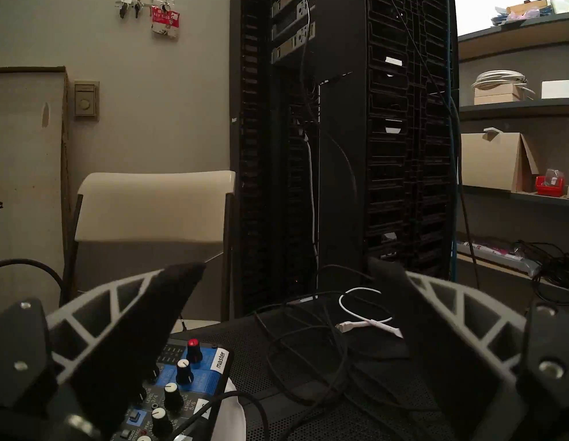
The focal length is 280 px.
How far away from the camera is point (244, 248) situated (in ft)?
3.694

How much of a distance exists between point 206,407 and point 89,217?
770 mm

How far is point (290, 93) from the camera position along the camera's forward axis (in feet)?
3.529

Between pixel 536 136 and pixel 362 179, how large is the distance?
125.2 cm

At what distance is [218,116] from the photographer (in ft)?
3.649

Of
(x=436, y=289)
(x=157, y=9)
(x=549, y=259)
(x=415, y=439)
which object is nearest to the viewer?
(x=436, y=289)

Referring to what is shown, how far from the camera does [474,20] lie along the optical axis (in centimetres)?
126.4

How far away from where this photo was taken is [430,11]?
1.642 ft

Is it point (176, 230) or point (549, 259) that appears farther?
point (549, 259)

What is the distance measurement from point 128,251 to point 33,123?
0.550 meters

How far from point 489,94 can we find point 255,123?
1046 millimetres

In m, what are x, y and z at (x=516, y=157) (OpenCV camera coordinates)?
(0.937, -0.239, 0.994)

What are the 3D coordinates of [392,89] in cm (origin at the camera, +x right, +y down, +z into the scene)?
(20.3, -24.1, 48.5)

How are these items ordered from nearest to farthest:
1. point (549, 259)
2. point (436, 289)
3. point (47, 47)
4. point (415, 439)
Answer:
point (436, 289) < point (415, 439) < point (47, 47) < point (549, 259)

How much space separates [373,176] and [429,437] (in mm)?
393

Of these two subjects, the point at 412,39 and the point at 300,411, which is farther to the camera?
the point at 412,39

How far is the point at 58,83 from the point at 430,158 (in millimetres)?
1099

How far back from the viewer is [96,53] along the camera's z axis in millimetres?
848

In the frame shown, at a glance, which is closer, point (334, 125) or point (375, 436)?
point (375, 436)

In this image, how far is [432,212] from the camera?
61.0 centimetres

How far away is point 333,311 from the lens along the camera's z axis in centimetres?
43.2

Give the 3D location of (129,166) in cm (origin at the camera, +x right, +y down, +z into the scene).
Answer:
(-57.6, -19.4, 98.8)

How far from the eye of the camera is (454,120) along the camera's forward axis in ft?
1.891
